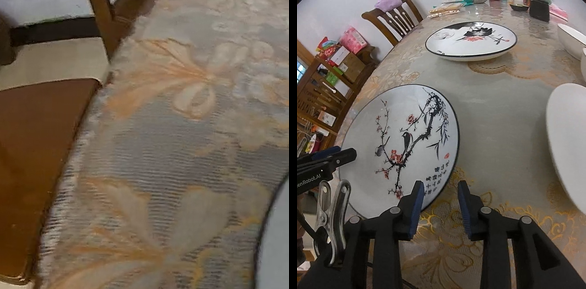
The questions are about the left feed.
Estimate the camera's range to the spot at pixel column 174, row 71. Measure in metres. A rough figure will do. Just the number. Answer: 0.22
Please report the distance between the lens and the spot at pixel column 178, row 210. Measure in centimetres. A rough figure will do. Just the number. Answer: 16
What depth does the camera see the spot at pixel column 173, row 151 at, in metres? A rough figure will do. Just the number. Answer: 0.19
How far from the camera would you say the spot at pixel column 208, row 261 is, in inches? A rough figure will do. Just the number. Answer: 6
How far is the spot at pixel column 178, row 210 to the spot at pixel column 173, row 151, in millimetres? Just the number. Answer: 36
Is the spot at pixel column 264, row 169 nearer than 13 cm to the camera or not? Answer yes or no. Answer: no
